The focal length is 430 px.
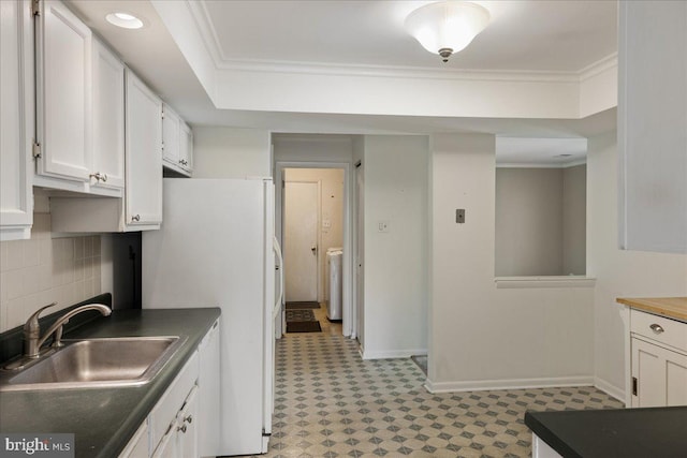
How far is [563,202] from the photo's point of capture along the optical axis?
734cm

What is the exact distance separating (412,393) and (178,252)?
7.02ft

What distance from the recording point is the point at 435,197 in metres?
3.49

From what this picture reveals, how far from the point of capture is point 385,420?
2.97 meters

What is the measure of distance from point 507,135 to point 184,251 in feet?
8.86

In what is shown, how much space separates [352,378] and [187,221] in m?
2.10

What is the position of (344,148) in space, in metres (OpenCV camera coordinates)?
(0.01, -0.94, 5.04)

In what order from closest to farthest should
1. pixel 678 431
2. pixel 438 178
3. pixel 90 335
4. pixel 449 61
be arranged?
1. pixel 678 431
2. pixel 90 335
3. pixel 449 61
4. pixel 438 178

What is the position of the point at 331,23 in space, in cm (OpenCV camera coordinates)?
(-6, -104, 219)

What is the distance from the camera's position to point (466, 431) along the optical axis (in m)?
2.81

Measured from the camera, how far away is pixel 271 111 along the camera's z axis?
2797mm

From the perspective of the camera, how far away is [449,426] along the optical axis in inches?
114

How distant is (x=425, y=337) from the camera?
4.51m

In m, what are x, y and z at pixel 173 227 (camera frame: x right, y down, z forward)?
(-1.00, -0.01, 2.54)

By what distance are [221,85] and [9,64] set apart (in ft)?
5.59

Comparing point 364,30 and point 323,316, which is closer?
point 364,30

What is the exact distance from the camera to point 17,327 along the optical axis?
1621 mm

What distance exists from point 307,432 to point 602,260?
269 cm

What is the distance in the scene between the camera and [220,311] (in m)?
2.54

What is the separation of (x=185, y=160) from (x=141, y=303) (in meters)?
0.99

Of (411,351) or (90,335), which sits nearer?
(90,335)

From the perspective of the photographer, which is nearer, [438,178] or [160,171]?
[160,171]

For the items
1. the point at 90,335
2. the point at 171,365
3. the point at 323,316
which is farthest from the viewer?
the point at 323,316
